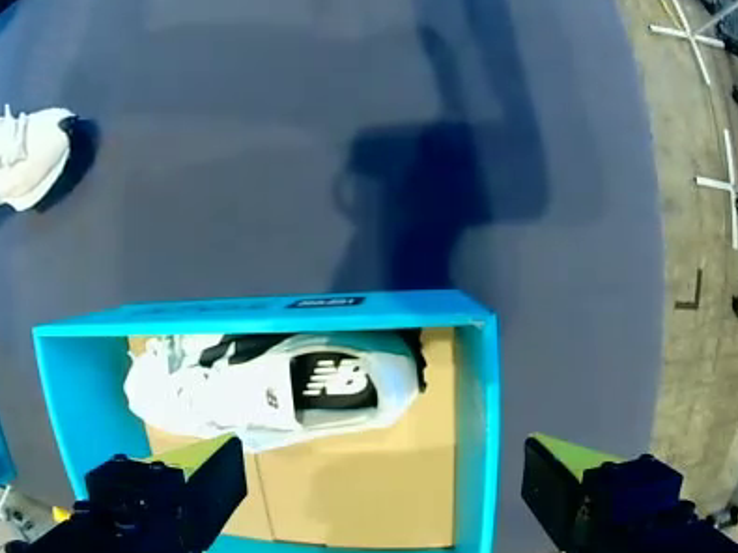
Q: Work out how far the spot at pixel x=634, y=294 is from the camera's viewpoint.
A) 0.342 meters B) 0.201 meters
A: A) 0.342 meters
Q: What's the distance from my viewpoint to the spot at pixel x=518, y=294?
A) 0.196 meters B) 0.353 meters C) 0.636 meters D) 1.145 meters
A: B) 0.353 meters
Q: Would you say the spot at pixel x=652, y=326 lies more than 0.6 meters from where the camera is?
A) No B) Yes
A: A) No
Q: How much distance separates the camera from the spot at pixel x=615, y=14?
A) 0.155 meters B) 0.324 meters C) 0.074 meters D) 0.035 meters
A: B) 0.324 meters
